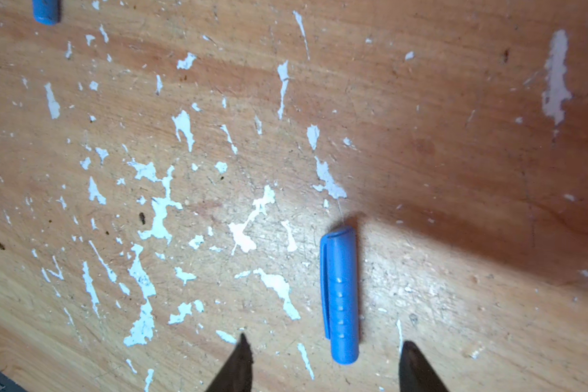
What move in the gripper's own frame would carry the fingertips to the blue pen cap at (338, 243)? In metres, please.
0.007 to the right, 0.003 up and 0.047 forward
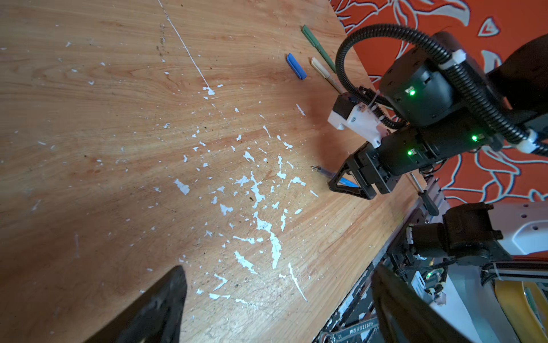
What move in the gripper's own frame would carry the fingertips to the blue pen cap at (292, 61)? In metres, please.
0.034 to the right, 0.088 up and 0.395 forward
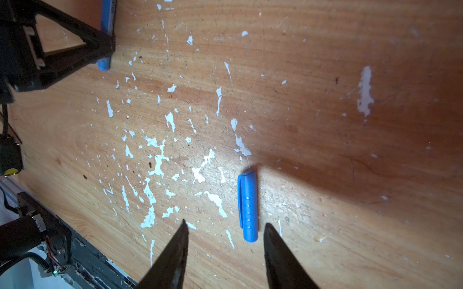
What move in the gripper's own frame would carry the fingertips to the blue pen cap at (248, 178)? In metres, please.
0.020 to the right, 0.002 up and 0.043 forward
